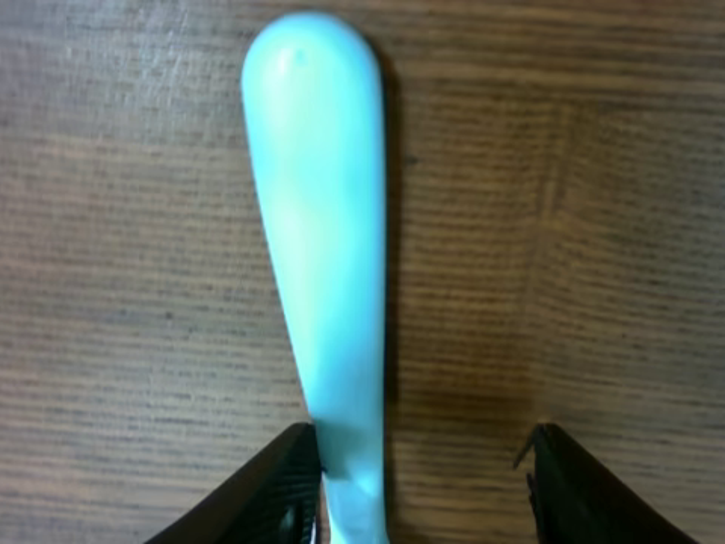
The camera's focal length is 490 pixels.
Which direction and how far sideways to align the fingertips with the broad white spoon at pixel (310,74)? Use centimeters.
1.8 cm left
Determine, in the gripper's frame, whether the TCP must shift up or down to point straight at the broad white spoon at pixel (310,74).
up
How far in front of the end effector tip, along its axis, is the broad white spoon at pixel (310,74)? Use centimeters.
1.1 cm
